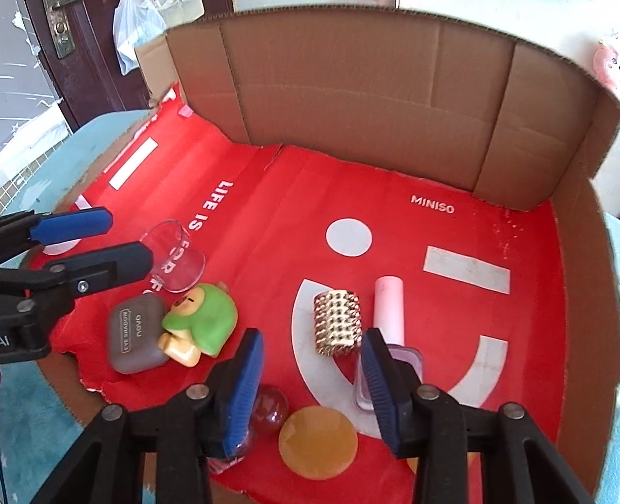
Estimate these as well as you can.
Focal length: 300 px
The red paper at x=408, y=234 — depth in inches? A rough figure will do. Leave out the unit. 8
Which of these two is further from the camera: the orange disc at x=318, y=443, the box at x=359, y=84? box
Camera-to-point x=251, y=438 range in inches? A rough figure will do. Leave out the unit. 5
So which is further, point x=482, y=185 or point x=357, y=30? point x=482, y=185
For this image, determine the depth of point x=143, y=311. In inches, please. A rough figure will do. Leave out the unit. 6
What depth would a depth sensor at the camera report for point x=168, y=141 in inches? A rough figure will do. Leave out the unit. 10
